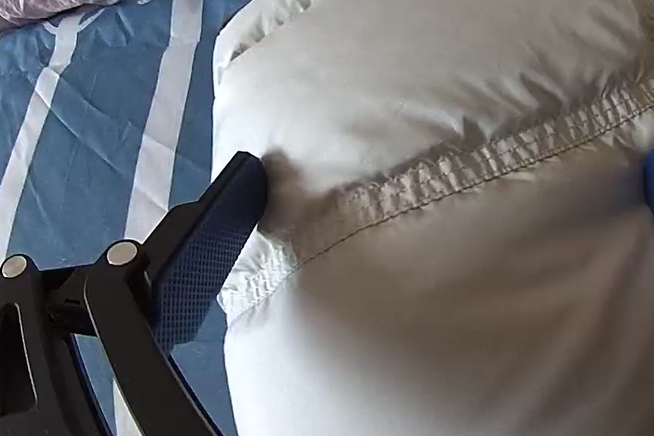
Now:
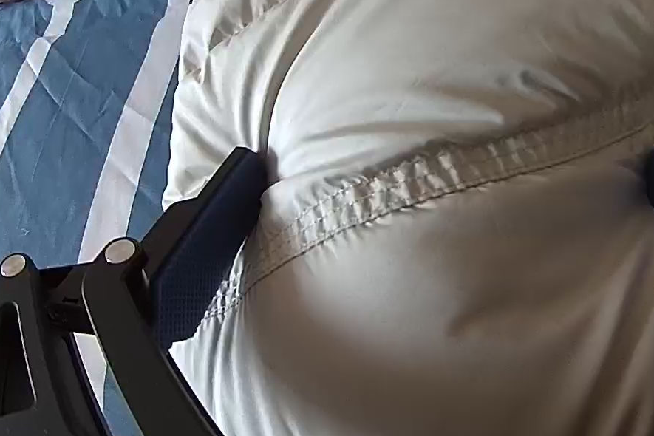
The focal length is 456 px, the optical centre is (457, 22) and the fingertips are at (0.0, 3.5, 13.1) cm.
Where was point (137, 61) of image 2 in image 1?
[148, 91]
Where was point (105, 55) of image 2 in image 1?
[116, 85]
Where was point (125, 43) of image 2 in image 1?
[134, 73]
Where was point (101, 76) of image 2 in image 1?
[115, 106]
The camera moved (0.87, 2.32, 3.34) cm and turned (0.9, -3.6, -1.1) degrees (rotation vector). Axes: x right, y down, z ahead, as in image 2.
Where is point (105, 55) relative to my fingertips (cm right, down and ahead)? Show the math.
In image 1: (116, 85)
Lens distortion: too large to triangulate
Depth by eye: about 24.5 cm
Right of the camera: about -24.3 cm
Down from the camera: about 2.2 cm
Offset = (right, down, depth) - fingertips = (-24.3, 2.2, 24.5) - (0.0, 3.5, 13.1) = (-24.3, -1.3, 11.4) cm
Between the fingers? no
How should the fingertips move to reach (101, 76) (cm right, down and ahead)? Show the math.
In image 1: (115, 106)
Lens distortion: too large to triangulate
Depth by eye: about 22.9 cm
Right of the camera: about -23.2 cm
Down from the camera: about 3.5 cm
Offset = (right, down, depth) - fingertips = (-23.2, 3.5, 22.9) - (0.0, 3.5, 13.1) = (-23.2, 0.0, 9.8) cm
Between the fingers? no
